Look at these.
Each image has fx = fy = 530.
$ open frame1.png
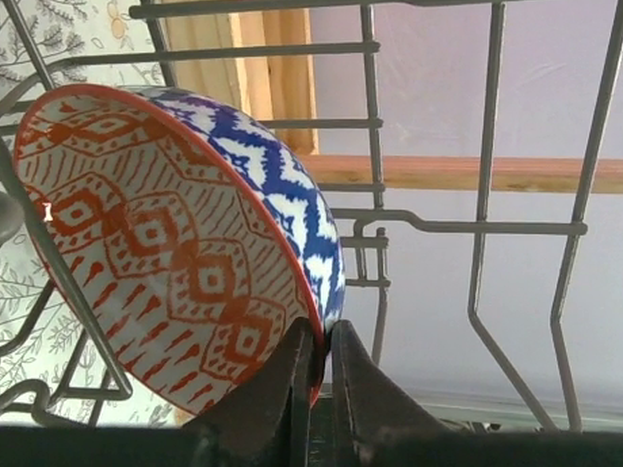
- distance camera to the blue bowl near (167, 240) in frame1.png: 0.193 meters
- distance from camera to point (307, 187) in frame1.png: 0.143 meters
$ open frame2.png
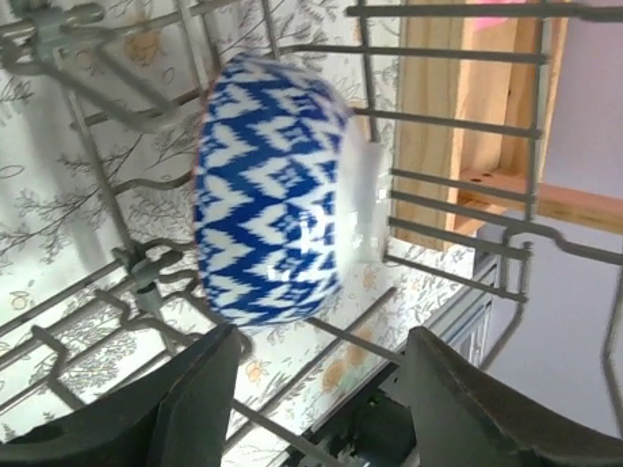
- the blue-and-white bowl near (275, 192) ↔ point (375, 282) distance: 0.319 meters
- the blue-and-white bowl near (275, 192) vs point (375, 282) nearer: the blue-and-white bowl near (275, 192)
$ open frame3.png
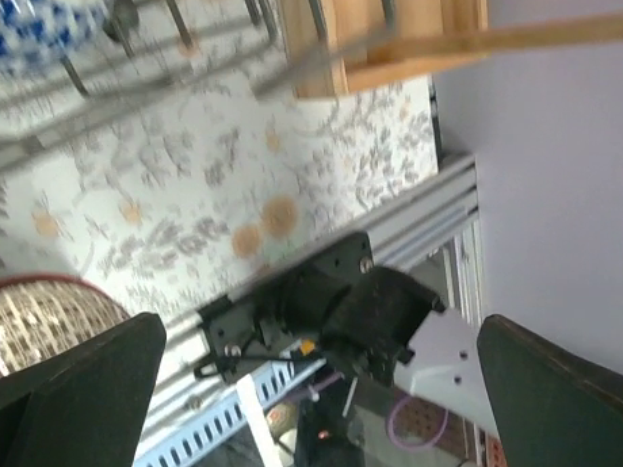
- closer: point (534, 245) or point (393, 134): point (393, 134)
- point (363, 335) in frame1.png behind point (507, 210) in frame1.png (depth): 0.158 meters
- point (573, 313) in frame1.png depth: 0.708 meters
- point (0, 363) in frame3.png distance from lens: 0.283 meters
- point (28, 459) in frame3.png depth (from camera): 0.085 meters
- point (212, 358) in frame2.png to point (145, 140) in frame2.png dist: 0.182 meters
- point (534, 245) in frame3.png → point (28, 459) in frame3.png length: 0.674 meters
